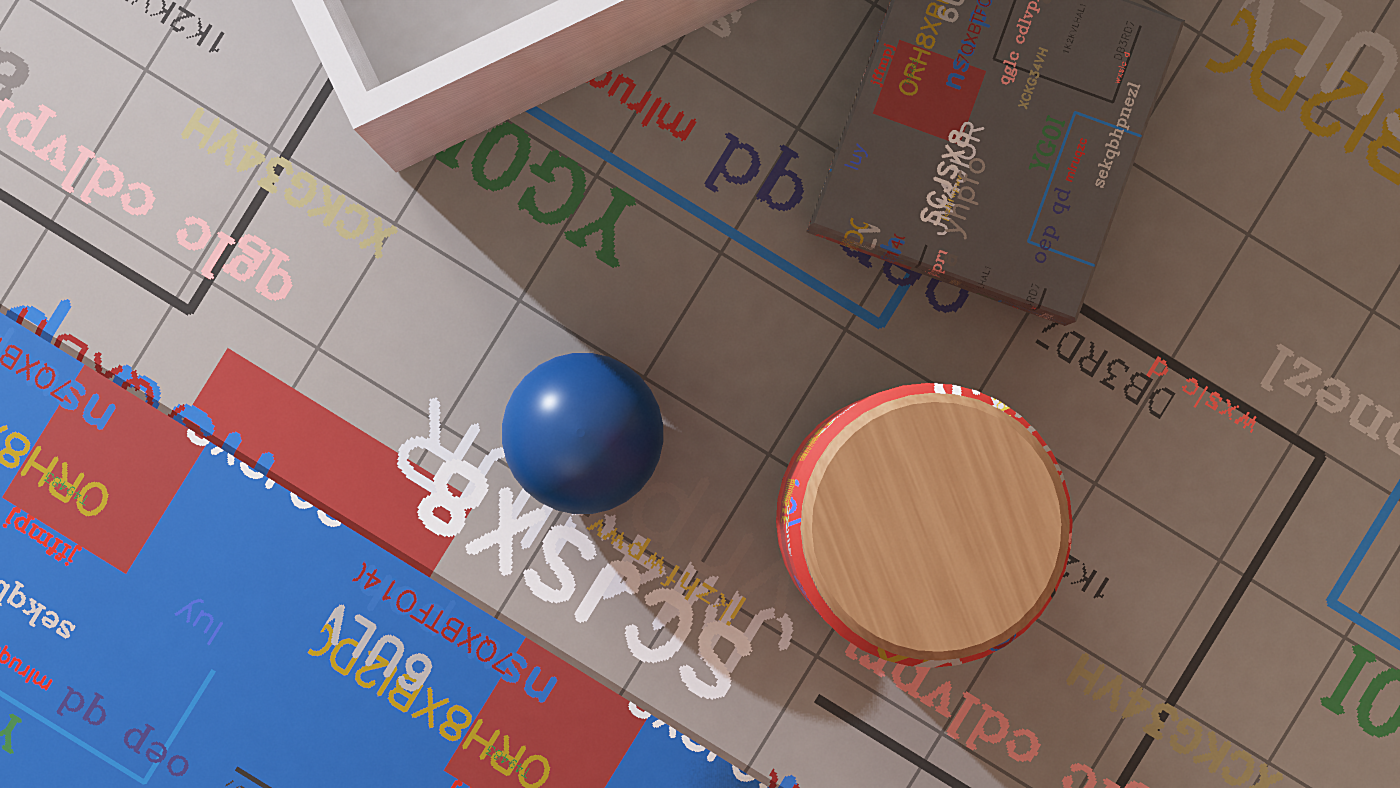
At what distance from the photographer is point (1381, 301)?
3.057ft

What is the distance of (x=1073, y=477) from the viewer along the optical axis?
3.053ft

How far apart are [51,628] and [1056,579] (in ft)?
2.745

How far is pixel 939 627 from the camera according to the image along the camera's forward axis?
79.5cm

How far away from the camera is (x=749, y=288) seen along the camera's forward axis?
3.055ft

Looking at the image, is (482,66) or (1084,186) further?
(1084,186)

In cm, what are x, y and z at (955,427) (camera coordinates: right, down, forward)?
(5.5, 0.7, 79.6)

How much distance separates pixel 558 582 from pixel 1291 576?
184 millimetres

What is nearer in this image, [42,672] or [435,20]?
[435,20]

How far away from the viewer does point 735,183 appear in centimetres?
93.2

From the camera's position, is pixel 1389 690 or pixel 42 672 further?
pixel 42 672

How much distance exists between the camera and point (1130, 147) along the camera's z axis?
90.3 cm

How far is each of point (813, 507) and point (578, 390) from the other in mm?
114

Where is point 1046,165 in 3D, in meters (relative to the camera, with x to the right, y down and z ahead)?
(0.084, -0.056, 0.903)

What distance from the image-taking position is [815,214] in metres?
0.903

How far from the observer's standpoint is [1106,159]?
2.963ft

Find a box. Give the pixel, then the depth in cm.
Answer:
[997,142], 90.3 cm

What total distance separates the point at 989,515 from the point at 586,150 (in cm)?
18.5

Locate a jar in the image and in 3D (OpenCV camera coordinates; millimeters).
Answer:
(925, 524), at (48, 28, 796)
